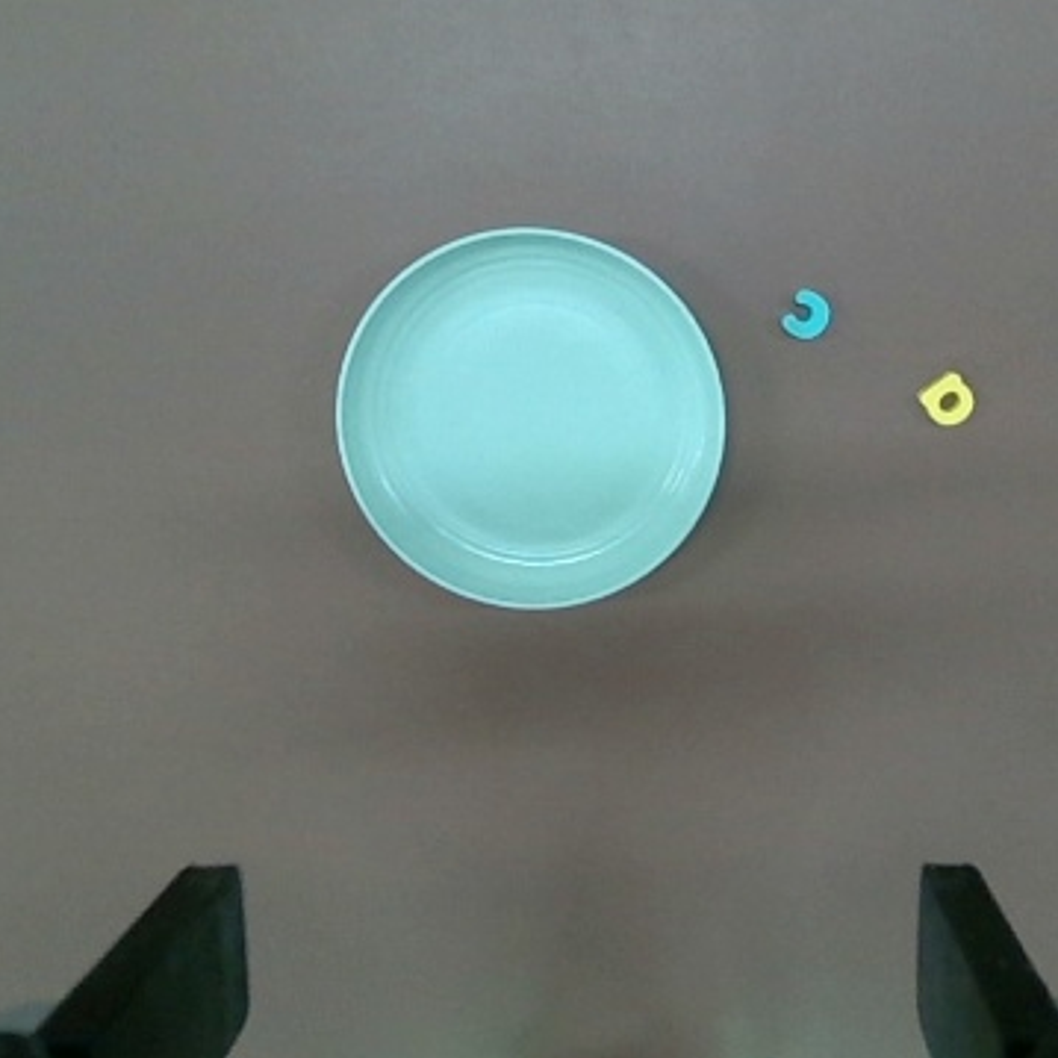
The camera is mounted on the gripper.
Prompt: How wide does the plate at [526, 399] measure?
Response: It's about 19.6 cm across.

